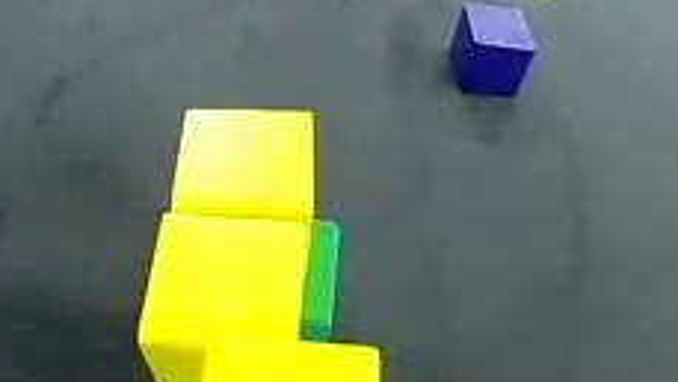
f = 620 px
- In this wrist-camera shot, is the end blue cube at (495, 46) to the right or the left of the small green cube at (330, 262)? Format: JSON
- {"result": "right"}
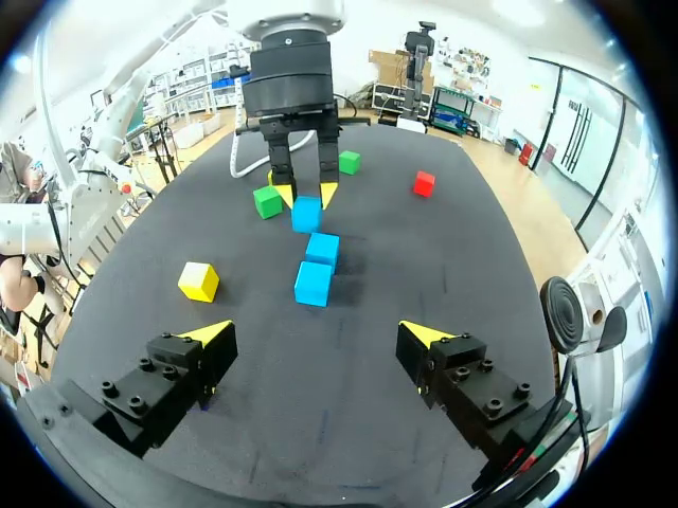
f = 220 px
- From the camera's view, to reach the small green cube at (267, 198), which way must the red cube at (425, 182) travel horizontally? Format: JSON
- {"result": "left"}
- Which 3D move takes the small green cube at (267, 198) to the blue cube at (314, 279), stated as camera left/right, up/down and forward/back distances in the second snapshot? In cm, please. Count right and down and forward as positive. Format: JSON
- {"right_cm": 6.4, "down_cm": 9.2, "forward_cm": -7.9}
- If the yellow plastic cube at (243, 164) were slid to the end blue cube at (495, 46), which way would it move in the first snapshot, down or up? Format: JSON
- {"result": "up"}
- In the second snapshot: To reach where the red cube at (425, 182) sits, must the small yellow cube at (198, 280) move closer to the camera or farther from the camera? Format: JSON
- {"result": "farther"}
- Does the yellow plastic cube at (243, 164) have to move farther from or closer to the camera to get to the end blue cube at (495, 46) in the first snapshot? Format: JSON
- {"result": "farther"}
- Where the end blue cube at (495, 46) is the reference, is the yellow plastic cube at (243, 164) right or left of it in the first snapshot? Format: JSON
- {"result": "left"}
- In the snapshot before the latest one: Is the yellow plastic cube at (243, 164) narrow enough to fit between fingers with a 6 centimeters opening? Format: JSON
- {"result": true}
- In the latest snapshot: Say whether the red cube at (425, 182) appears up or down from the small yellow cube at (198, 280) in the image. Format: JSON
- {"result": "up"}
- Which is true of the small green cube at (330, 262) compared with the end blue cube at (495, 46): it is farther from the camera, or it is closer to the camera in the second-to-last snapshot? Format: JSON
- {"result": "closer"}
